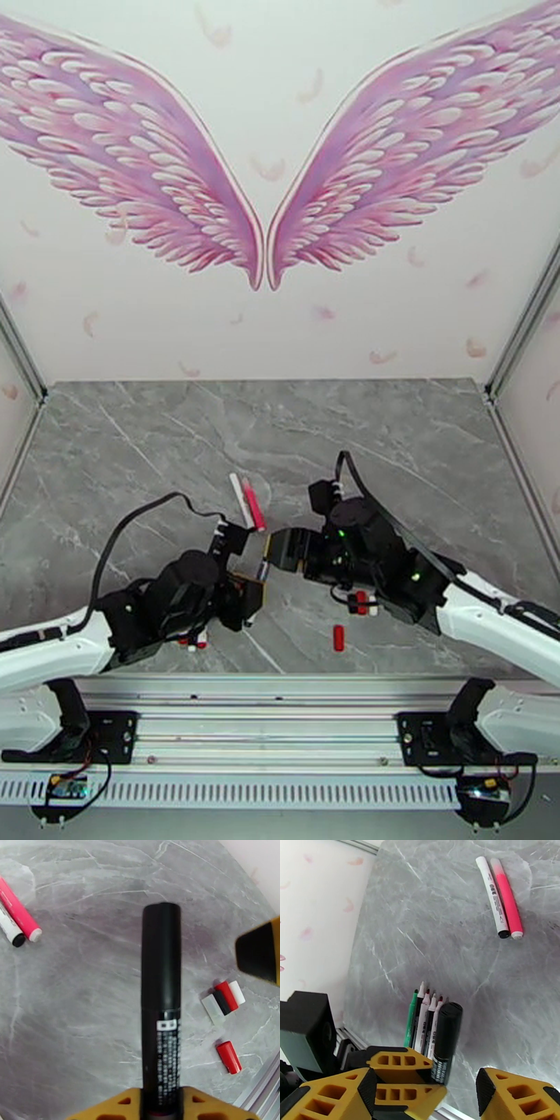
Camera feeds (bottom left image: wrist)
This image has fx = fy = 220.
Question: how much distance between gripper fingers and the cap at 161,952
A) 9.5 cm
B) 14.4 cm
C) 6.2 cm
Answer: C)

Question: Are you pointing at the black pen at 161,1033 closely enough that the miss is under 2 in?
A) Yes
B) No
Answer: A)

